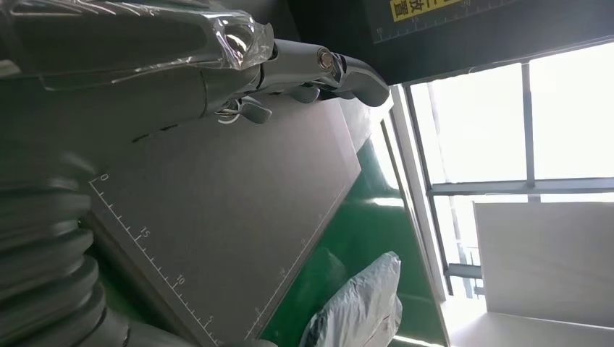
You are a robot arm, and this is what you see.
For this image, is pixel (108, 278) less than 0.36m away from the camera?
yep
